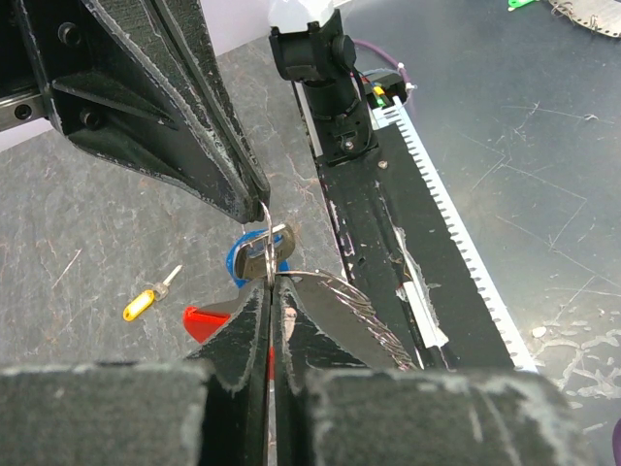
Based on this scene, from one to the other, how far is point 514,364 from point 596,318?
79 mm

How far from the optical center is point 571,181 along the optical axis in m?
0.44

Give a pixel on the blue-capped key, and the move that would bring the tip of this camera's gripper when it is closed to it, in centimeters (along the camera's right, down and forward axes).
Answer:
[255,258], offset (-0.5, -1.0, -0.4)

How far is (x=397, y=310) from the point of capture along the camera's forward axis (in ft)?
1.39

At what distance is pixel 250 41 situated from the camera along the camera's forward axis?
2.495 feet

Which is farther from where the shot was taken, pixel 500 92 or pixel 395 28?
pixel 395 28

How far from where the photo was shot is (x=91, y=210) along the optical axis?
639 millimetres

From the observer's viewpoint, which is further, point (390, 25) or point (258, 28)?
point (258, 28)

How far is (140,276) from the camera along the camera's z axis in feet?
1.77

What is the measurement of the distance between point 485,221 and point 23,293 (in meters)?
0.63

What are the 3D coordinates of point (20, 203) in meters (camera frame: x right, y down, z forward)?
(-0.517, -0.053, 0.705)

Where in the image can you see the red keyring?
(201, 321)

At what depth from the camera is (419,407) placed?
0.03m

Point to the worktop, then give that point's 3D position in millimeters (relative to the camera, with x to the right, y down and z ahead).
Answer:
[34,233], at (-453, 1, 650)

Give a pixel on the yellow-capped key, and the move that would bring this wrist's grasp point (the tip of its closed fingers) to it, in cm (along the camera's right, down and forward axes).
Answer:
[142, 304], offset (-19.7, 7.0, 35.9)

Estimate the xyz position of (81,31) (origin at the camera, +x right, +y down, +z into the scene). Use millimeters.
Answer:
(-74, -66, 130)

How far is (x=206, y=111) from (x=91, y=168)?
675 millimetres

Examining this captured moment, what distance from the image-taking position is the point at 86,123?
0.15 metres

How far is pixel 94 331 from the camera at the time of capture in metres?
0.51

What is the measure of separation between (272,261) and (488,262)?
0.34 meters

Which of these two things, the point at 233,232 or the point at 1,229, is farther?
the point at 1,229
